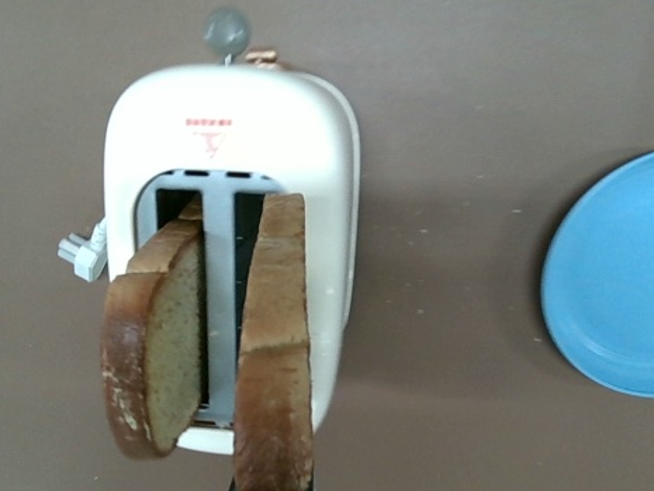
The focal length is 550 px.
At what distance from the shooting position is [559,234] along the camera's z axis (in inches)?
16.21

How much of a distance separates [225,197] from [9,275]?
1.000 feet

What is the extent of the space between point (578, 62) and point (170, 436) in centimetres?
37.0

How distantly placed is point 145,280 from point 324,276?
96mm

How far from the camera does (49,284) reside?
47.4cm

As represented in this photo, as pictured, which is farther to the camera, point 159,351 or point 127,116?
point 127,116

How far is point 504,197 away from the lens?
0.430m

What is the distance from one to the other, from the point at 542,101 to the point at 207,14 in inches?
10.05

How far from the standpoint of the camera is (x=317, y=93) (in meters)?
0.286

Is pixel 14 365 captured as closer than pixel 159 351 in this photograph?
No

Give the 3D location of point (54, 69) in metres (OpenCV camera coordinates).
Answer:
(-0.215, -0.138, 0.428)

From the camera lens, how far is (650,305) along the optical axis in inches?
17.14

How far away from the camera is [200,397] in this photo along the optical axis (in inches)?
12.27

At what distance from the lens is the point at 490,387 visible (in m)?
0.470

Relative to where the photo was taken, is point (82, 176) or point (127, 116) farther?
point (82, 176)

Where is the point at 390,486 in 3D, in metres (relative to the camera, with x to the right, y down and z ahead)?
(0.060, 0.227, 0.502)

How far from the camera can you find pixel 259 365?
0.130 meters

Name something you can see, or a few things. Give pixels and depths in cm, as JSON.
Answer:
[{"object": "toaster", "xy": [318, 218], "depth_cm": 28.2}, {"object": "held slice", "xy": [276, 359], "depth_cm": 13.1}]
